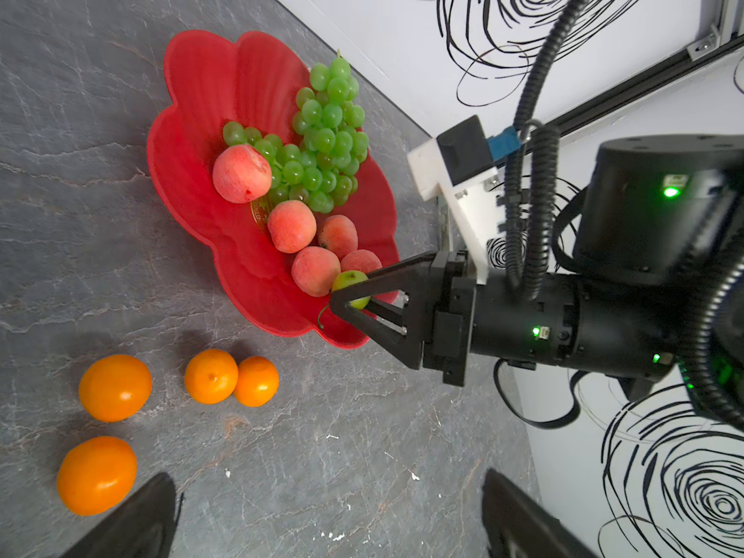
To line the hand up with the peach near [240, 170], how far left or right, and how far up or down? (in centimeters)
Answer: Move the gripper 6.5 cm left and 5.7 cm up.
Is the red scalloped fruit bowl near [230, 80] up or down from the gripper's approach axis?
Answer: In the gripper's own frame, pointing straight at the red scalloped fruit bowl near [230, 80] requires the gripper to move up.
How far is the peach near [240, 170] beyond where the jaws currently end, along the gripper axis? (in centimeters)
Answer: Around 19.2 cm to go.
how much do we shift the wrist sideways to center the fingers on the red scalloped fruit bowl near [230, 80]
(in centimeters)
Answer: Close to 7.9 cm left.
